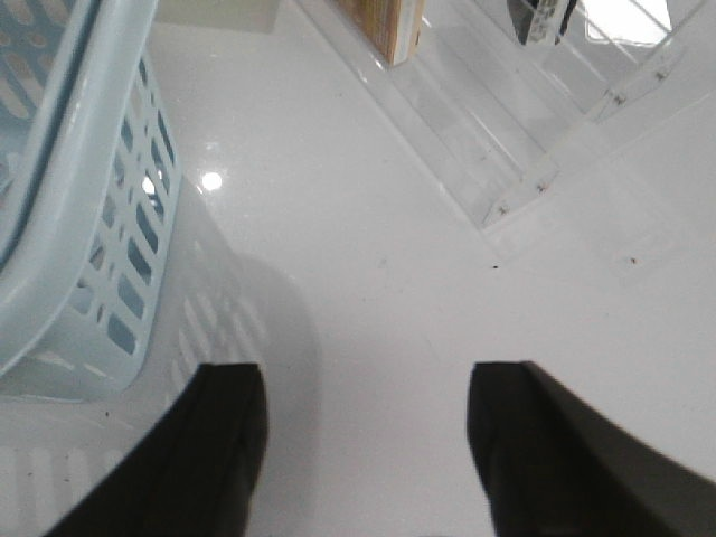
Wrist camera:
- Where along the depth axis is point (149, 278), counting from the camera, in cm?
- 30.5 cm or so.
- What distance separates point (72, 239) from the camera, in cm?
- 15.3 cm, roughly.
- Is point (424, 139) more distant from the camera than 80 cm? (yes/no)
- No
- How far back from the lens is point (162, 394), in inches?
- Looks like 12.3 in.
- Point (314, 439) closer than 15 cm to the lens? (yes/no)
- No
